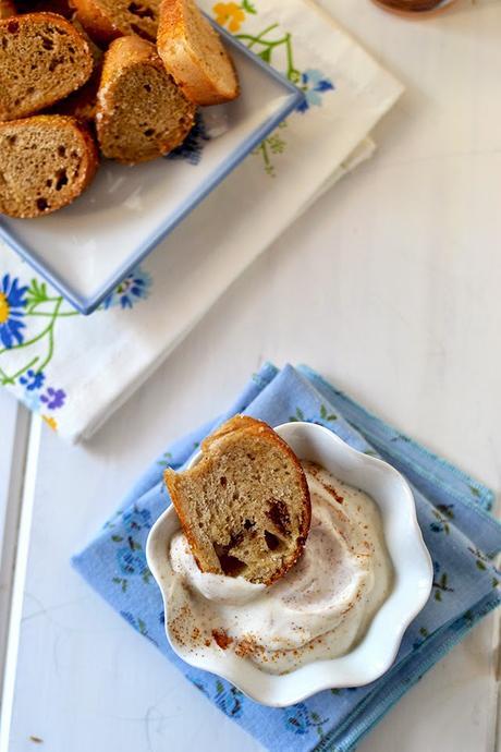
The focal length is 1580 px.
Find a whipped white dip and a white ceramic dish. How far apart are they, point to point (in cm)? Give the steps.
Whipped white dip: pixel (296, 597), depth ≈ 59.9 cm
White ceramic dish: pixel (383, 619), depth ≈ 60.2 cm
Gap across the image ≈ 3.4 cm
Depth gap = 60.2 - 59.9 = 0.3 cm
Straight-line distance = sqrt(gap across the image^2 + depth gap^2) = sqrt(3.4^2 + 0.3^2) = 3.4 cm
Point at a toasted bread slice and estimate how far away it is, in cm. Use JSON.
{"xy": [243, 502], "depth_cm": 60.0}
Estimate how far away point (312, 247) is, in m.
0.685
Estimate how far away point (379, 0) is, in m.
0.682
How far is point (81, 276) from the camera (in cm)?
65.8
